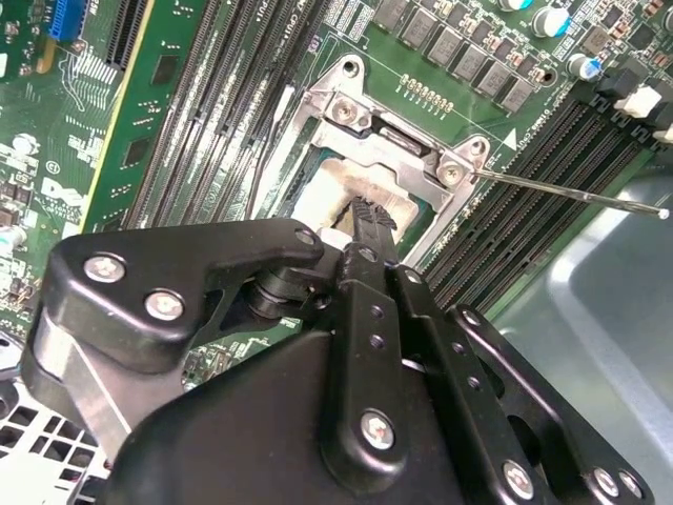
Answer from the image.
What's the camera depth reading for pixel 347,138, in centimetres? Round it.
15 cm
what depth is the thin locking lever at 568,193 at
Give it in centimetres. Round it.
11 cm
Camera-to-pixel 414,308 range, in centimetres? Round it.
11 cm
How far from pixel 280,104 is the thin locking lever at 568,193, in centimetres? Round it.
10 cm
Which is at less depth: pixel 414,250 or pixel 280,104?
Pixel 280,104
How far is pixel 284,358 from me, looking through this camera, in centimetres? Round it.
7 cm
